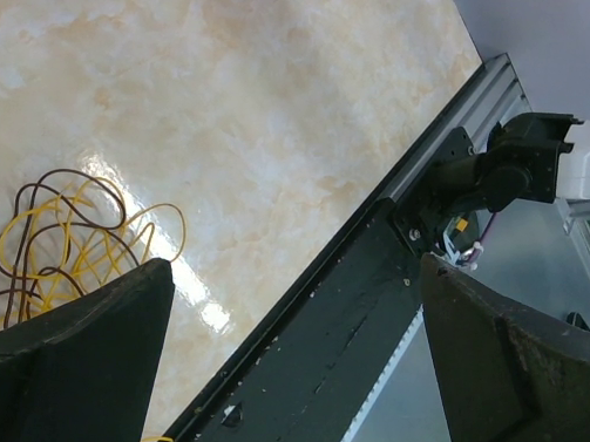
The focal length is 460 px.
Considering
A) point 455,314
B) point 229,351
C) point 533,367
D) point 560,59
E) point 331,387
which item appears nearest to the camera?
point 533,367

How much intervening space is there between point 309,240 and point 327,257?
0.089 ft

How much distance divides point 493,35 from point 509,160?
14.32 inches

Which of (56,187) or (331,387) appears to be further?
(331,387)

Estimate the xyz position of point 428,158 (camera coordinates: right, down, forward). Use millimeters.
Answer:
(157, -74, 539)

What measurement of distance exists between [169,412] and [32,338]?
0.268 m

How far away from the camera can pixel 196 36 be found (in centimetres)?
36.7

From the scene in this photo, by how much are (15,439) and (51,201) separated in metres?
0.249

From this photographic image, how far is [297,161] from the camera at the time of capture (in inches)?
16.55

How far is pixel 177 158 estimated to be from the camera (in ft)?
1.133

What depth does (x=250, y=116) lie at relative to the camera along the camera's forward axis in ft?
1.287

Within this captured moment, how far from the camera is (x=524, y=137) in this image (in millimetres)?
430

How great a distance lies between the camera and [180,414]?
32.7 cm

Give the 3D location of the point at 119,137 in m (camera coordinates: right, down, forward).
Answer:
(-0.124, -0.059, 0.319)

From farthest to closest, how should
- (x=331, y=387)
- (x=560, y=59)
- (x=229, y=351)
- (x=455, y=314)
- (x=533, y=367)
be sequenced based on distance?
1. (x=560, y=59)
2. (x=331, y=387)
3. (x=229, y=351)
4. (x=455, y=314)
5. (x=533, y=367)

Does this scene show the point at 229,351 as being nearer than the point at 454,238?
Yes

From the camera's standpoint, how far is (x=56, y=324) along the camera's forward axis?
89 millimetres

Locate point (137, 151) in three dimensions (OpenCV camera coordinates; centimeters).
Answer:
(-11.3, -5.0, 32.6)

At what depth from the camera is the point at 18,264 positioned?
265 mm

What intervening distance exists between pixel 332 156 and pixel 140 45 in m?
0.202

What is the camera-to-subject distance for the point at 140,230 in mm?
322

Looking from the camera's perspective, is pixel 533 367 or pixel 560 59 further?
pixel 560 59

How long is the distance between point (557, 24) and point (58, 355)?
2.499ft
